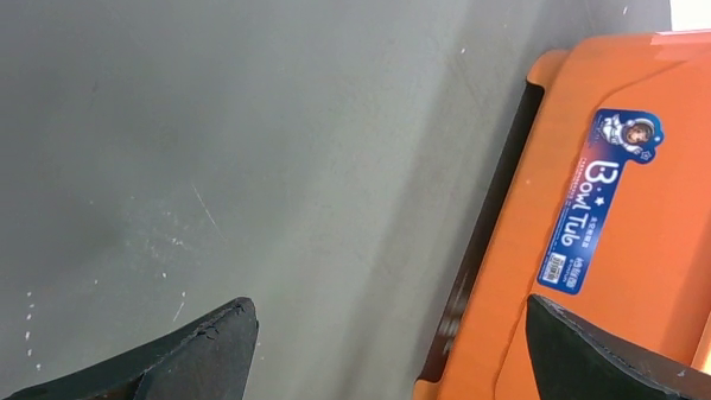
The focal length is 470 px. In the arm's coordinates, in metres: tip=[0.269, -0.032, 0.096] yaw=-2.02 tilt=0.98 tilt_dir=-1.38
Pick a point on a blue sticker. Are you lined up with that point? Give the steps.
Blue sticker: pixel (623, 137)
Going straight down, the gripper lands at: (242, 249)
Error right in the picture ≈ 0.212 m
Error up in the picture ≈ 0.033 m
Picture right, in the arm's axes = (cos(yaw), sin(yaw)) = (cos(-2.02), sin(-2.02)) = (-0.434, -0.901)
Picture up, in the arm's axes = (-sin(yaw), cos(yaw)) = (0.901, -0.434)
Move = error right * picture right + error up * picture up = 0.212 * (-0.434, -0.901) + 0.033 * (0.901, -0.434) = (-0.062, -0.205) m
Target = tip + move = (0.269, -0.032) + (-0.062, -0.205) = (0.207, -0.237) m
Distance to move = sqrt((-0.062)^2 + (-0.205)^2) = 0.214 m
Lined up (within 0.02 m)? 0.214 >= 0.02, so no
